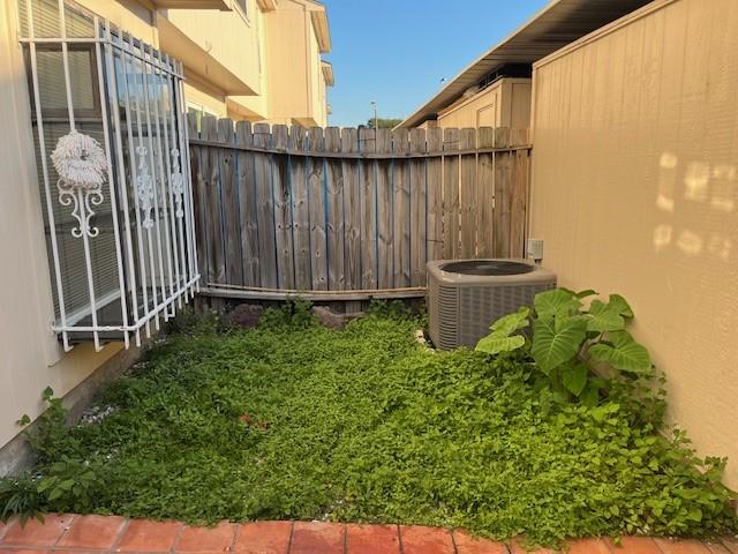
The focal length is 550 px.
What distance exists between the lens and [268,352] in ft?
14.4

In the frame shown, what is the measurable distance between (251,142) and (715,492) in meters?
4.16

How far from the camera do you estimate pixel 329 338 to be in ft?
15.5

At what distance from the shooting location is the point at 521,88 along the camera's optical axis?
5.76 meters

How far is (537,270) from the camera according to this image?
14.6 ft

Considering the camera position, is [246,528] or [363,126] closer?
[246,528]

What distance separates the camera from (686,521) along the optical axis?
2359mm

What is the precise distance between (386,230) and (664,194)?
2.67 meters

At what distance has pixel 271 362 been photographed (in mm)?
4203

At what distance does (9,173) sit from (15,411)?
45.2 inches

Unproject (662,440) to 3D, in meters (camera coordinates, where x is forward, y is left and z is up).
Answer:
(2.82, -1.49, -0.83)

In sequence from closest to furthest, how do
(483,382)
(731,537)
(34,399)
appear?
(731,537)
(34,399)
(483,382)

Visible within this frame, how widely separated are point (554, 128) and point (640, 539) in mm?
3137

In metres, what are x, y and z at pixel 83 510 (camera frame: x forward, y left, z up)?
(2.47, 1.27, -1.04)

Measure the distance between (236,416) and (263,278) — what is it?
6.45 ft

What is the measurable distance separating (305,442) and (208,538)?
81 centimetres

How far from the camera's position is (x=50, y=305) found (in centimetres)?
298

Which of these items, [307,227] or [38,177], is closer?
[38,177]

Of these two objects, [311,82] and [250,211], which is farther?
[311,82]

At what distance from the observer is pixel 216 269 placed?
16.8ft

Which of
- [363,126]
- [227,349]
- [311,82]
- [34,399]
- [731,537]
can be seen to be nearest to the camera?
[731,537]

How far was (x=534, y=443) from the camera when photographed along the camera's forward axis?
289cm

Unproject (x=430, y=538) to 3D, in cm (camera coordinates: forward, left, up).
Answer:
(233, -26, -110)
